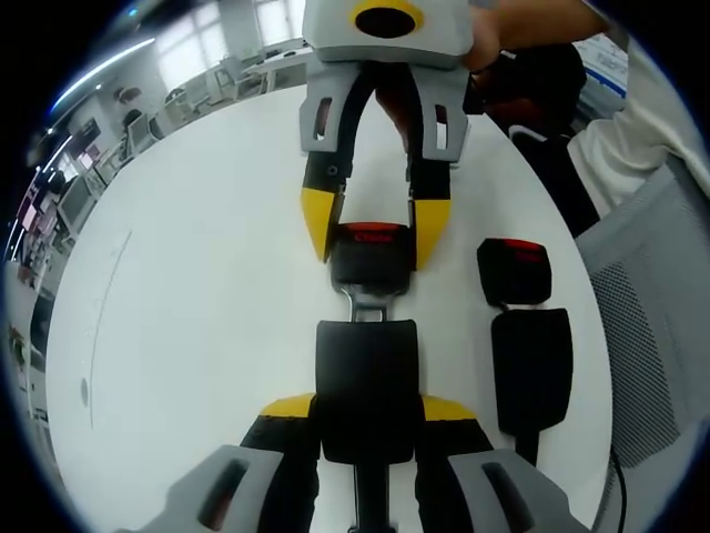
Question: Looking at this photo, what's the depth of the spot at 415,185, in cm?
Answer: 12.3 cm

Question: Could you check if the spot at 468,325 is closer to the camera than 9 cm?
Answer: no

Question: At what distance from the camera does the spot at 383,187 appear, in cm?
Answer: 20.3 cm

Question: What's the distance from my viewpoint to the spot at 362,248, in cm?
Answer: 14.5 cm

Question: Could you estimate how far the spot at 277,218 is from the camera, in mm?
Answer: 190 mm

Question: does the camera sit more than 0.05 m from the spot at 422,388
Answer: yes

